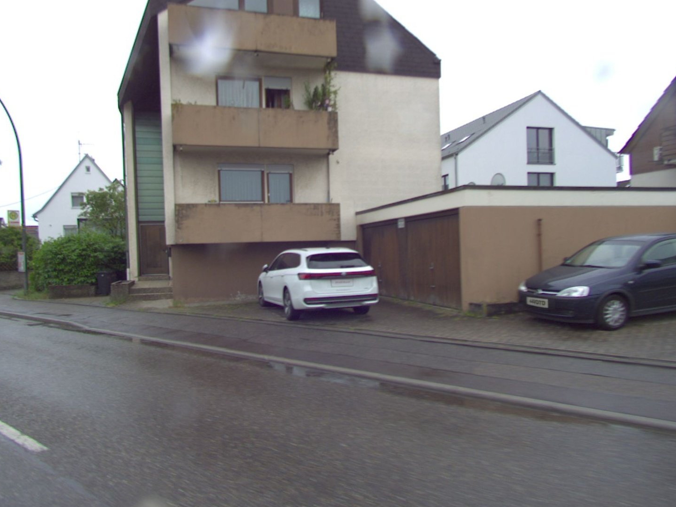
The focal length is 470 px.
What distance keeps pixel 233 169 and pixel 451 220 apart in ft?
22.9

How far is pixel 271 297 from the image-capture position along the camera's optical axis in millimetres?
11074

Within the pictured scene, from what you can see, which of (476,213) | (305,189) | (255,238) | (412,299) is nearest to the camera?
(476,213)

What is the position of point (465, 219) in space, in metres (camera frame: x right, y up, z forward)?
(2.58, 0.67, 9.82)

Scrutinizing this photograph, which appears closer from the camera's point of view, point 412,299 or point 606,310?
point 606,310

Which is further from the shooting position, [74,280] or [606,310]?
[74,280]

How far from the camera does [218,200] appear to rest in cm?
1345

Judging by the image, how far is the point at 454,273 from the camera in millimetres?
10438

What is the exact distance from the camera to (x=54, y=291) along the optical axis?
56.3ft

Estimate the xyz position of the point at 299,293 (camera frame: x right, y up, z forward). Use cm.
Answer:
(-76, -75, 906)

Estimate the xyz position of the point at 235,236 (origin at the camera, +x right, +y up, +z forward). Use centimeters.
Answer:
(-291, 46, 1300)

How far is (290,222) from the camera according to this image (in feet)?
44.4

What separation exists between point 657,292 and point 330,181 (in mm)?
9340

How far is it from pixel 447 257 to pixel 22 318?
11.9 metres

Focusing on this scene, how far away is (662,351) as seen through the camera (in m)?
6.30

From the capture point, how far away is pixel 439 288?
36.4 ft

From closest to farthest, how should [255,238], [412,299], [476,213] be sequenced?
1. [476,213]
2. [412,299]
3. [255,238]

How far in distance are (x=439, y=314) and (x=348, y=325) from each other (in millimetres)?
2226

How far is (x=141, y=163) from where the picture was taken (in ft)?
61.3

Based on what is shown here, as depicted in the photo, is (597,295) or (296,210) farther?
(296,210)

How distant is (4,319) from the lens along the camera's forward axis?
1351 cm

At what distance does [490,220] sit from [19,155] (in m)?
19.6

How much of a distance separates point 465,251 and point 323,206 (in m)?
5.23
